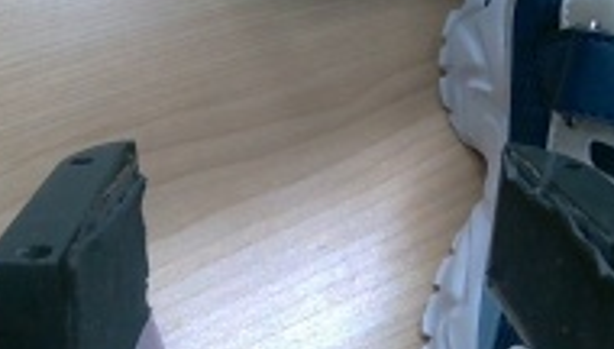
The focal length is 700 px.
Question: Need depth of pixel (88, 176) from the camera. Use centimetres. Number only.
Answer: 9.6

Question: Need depth of pixel (260, 292) from the camera. Use centimetres. Number only.
Answer: 21.2

Question: Need depth of pixel (276, 263) from the camera. Use centimetres. Number only.
Answer: 21.9

